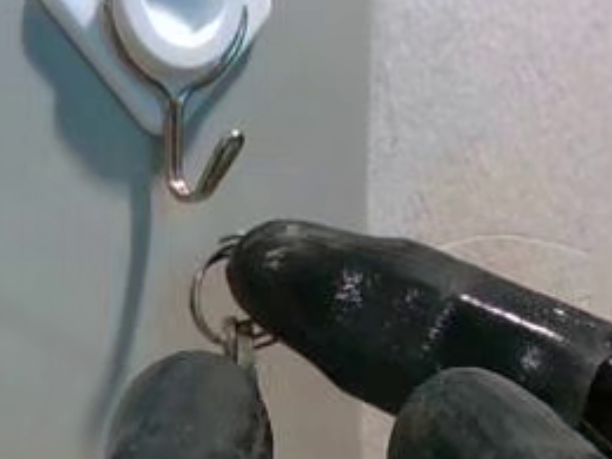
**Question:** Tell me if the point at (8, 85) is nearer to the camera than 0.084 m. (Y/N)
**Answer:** N

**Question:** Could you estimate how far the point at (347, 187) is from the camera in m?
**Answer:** About 0.233 m

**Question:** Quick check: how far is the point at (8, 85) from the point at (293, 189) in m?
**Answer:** About 0.072 m

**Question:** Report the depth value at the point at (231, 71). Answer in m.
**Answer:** About 0.203 m

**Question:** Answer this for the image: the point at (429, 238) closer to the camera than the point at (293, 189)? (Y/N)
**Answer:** N

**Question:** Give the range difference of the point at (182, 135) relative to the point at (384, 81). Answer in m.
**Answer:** About -0.052 m

